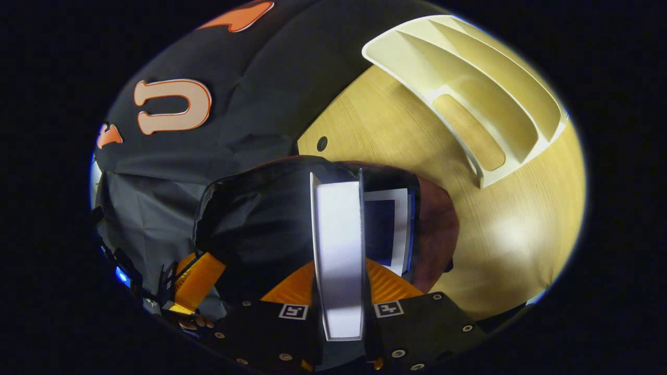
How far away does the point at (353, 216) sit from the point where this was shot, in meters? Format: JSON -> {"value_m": 0.112}
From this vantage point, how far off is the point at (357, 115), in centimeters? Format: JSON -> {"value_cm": 40.9}
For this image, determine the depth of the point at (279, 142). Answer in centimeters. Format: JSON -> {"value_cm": 62.7}
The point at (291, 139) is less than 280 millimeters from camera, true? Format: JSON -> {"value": false}
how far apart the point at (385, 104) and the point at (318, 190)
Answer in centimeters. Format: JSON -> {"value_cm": 34.8}
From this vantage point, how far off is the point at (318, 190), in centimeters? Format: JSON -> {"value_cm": 11.7}
